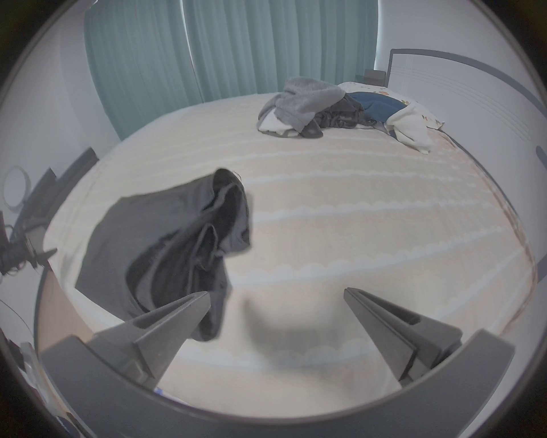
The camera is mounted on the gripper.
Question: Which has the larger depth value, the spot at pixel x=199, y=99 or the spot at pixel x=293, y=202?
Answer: The spot at pixel x=199, y=99

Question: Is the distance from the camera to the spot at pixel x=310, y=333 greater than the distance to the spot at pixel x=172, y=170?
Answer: No

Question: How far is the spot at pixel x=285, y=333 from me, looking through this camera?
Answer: Around 10.8 cm

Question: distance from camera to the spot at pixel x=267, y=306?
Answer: Around 12.3 cm

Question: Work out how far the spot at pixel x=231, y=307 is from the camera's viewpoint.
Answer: Around 12.4 cm

